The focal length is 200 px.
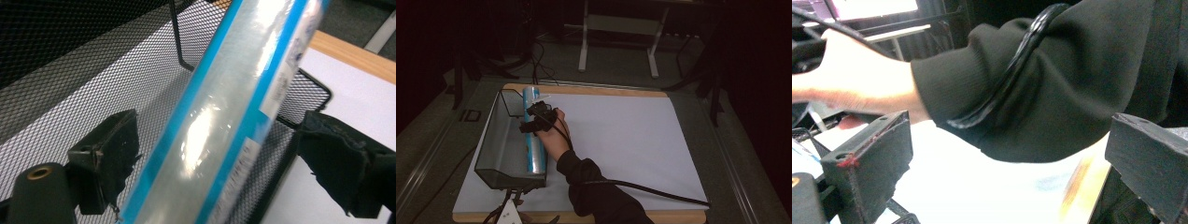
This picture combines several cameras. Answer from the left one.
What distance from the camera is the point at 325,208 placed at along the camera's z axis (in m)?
0.188

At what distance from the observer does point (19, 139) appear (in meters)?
0.237

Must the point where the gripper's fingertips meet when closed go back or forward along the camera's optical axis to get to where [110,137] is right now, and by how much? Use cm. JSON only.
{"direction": "back", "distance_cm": 4.3}

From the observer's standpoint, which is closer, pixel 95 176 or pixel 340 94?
pixel 95 176

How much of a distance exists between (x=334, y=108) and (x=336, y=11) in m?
1.499

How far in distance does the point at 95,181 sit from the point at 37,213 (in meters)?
0.019

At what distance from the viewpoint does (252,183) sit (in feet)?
0.643

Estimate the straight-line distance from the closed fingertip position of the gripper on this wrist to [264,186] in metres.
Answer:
0.119

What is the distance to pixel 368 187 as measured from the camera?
0.065 meters

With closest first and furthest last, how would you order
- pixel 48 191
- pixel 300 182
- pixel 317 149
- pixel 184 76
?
pixel 48 191 → pixel 317 149 → pixel 300 182 → pixel 184 76

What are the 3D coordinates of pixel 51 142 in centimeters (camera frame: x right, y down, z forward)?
(-17.0, 3.6, 23.5)

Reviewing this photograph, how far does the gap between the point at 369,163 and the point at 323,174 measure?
19 millimetres

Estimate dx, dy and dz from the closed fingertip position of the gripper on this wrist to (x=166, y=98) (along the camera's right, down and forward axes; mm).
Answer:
(-48, -23, 147)

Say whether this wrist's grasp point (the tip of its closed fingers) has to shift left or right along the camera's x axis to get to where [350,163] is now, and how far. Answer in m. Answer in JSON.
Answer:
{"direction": "right", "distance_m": 0.042}

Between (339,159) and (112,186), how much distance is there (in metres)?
0.081

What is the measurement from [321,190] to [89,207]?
20.7 cm

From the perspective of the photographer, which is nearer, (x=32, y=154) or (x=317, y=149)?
(x=317, y=149)

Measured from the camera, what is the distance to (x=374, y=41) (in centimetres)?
118.6

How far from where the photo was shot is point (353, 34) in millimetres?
1233

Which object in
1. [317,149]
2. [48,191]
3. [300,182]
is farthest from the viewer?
[300,182]

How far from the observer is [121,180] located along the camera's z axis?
0.254 ft

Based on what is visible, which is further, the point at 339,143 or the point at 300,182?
the point at 300,182

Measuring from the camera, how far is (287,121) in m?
0.217

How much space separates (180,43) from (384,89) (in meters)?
0.262

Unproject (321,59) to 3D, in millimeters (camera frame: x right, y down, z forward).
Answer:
(172, -73, 279)

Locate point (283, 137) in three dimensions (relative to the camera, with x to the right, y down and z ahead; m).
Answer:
(0.093, 0.028, 0.219)

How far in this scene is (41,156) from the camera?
227mm
